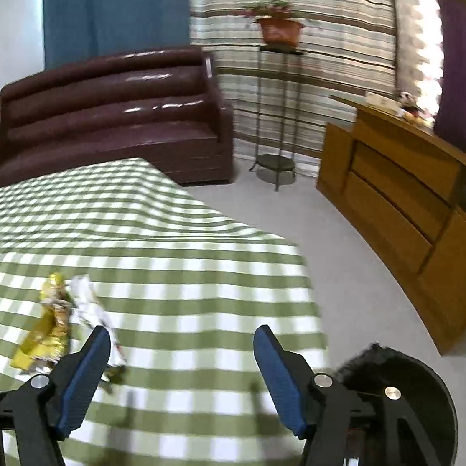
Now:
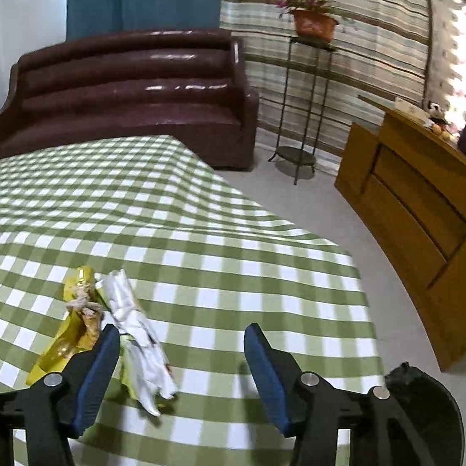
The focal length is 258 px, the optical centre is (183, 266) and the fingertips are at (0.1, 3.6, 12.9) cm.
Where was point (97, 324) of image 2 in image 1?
[66, 317]
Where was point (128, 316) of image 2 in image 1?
[88, 308]
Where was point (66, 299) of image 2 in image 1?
[42, 299]
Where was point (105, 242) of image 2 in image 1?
[75, 254]
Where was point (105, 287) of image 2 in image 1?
[72, 288]
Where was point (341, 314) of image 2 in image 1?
[279, 296]
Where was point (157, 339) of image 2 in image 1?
[108, 323]
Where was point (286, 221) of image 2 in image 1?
[240, 223]
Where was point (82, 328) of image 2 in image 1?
[53, 320]
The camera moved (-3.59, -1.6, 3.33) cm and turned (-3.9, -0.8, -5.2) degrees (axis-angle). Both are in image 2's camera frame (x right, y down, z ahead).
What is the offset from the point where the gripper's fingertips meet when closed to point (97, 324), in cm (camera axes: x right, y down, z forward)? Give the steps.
Match in image 1: (66, 317)
Lens distortion: large, but it has little effect on this depth
Without the rotation = (66, 317) rotated by (3.9, 0.8, 5.2) degrees = (68, 288)
Parallax in y = 288 - 324 = -36 px
Pixels from centre = 288 - 266 = 22 px
Depth = (focal length * move down - pixels from centre * move ahead) / parallax = (258 * (-1.6) - 22 * 3.33) / (-36) = (-412.8 - 73.26) / (-36) = -486.06 / (-36) = 13.5 cm
Right of the camera ~ -4.8 cm
Down from the camera ~ 3.3 cm
From the fingertips = (right, down, depth) - fingertips = (-4.8, 3.3, 13.5) - (0.1, 3.6, 12.9) = (-4.9, -0.3, 0.6) cm
Between the fingers? maybe
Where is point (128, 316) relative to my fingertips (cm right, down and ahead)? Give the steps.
Match in image 1: (88, 308)
Lens distortion: too large to triangulate
Depth ~ 13.7 cm
Right of the camera ~ -3.0 cm
Down from the camera ~ 2.8 cm
From the fingertips = (right, down, depth) - fingertips = (-3.0, 2.8, 13.7) - (0.1, 3.6, 12.9) = (-3.1, -0.8, 0.8) cm
Between the fingers? maybe
